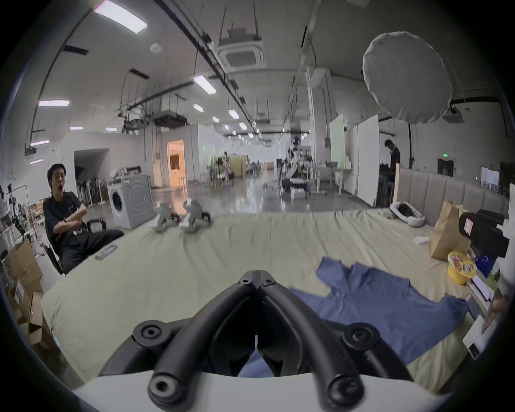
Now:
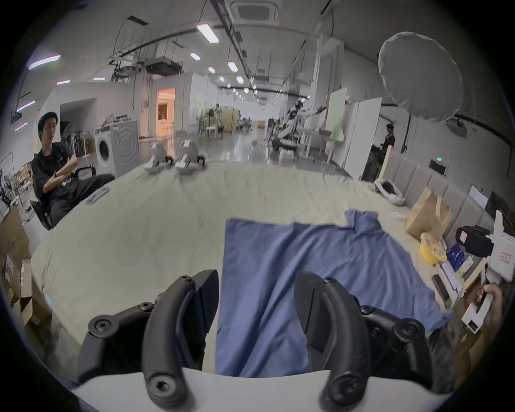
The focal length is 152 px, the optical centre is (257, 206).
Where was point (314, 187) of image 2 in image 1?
[325, 231]
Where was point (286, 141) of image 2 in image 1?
[295, 180]
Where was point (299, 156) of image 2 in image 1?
[311, 193]
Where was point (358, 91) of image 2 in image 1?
[354, 115]
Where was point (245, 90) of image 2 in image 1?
[250, 135]
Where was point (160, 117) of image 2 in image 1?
[173, 168]
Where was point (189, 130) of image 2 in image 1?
[201, 179]
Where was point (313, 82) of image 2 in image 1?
[311, 116]
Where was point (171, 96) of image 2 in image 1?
[181, 148]
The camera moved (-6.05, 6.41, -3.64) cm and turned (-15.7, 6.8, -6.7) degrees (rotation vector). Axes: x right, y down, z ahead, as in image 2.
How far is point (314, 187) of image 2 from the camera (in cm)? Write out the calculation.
In image 1: (325, 231)
Lens distortion: too large to triangulate
Estimated depth ≈ 79.6 cm
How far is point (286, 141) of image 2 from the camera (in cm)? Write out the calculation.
In image 1: (295, 180)
Lens distortion: small
Corrected for the turn = (295, 180) rotated by (15.7, -6.8, 6.7) degrees = (284, 139)
Disparity in x = 284 − 286 = -2 px, too small to triangulate
Estimated depth ≈ 380.1 cm
